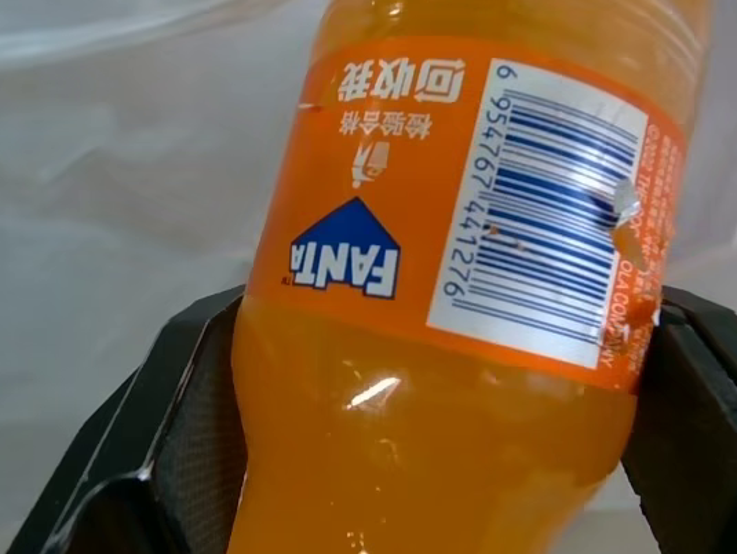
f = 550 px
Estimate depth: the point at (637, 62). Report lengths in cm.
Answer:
6.7 centimeters.
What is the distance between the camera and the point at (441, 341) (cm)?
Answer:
6.2 centimeters.
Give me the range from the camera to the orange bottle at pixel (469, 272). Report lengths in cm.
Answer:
6.3 centimeters.
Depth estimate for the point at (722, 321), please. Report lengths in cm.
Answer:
7.2 centimeters.
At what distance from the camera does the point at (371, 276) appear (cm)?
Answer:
6.6 centimeters.
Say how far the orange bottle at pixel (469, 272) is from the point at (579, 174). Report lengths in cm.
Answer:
1.8 centimeters.
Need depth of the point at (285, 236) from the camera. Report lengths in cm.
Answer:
7.2 centimeters.
